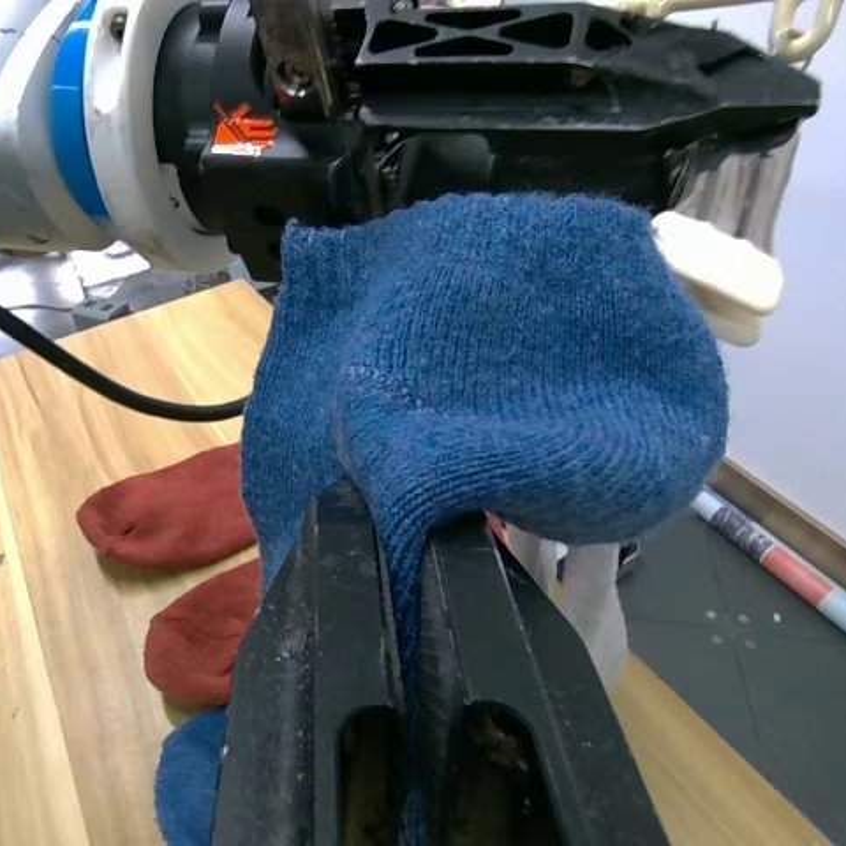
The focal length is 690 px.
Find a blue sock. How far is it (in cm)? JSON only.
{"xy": [476, 351], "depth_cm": 8.8}
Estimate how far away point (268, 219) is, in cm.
13.6
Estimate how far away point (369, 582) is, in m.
0.068
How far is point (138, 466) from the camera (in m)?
0.447
